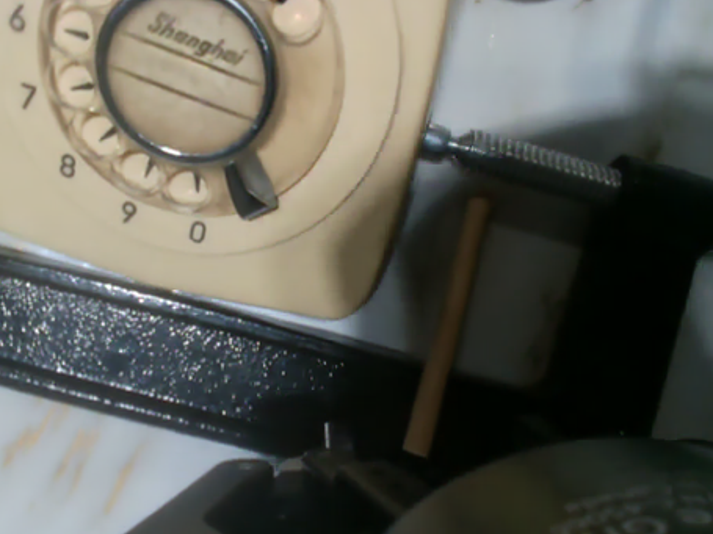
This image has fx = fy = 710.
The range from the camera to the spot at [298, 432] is 25.2 cm.
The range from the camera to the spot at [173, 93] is 17.9 cm.
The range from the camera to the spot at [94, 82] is 18.1 cm.
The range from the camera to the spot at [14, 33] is 18.2 cm.
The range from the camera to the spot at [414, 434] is 24.3 cm.
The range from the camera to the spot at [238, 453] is 25.7 cm.
